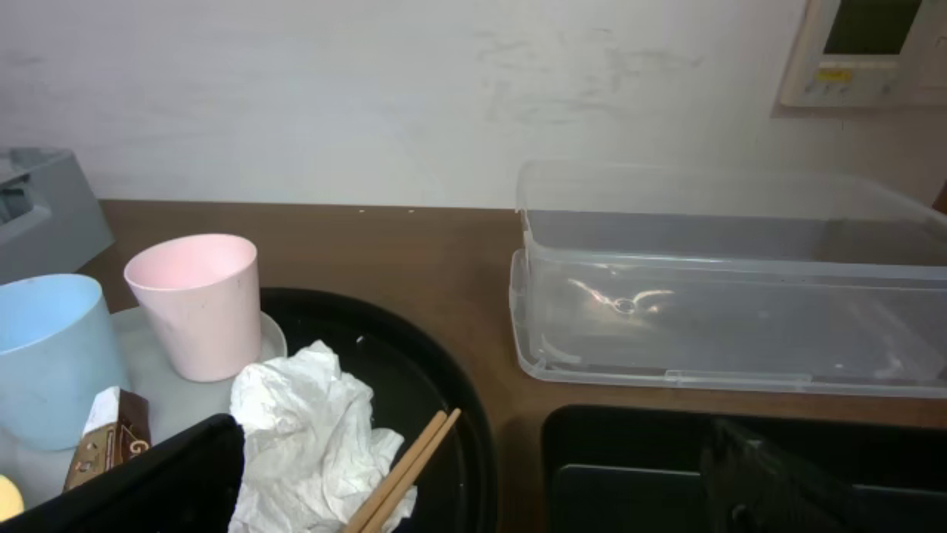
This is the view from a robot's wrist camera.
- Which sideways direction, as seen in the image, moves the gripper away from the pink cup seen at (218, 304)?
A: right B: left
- A
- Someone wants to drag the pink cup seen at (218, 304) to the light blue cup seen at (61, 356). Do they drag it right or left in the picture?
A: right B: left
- B
